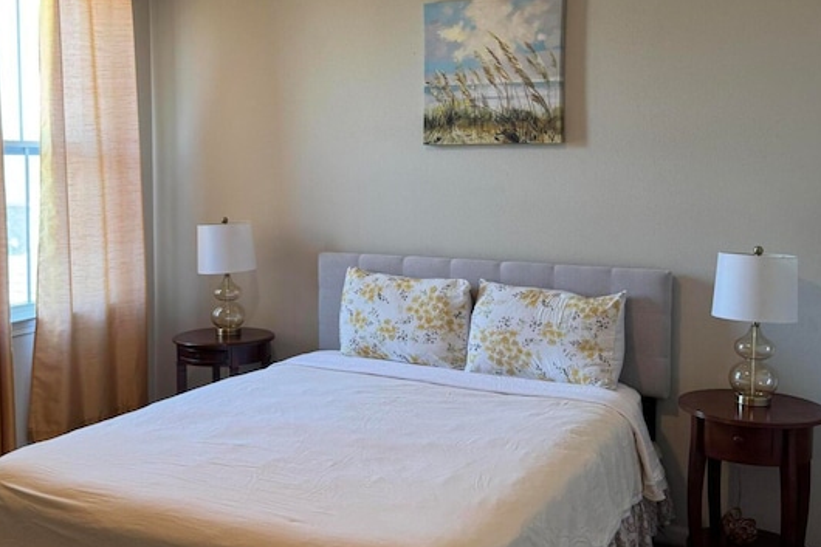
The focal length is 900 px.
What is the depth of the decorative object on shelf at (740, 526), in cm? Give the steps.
Endpoints: (738, 508), (738, 545)
Actual size ≈ 13.0 cm
Apparent size = 545 − 508 = 37 px
Distance = focal length × actual size / apparent size = 900 × 13.0 / 37 = 316.2 cm
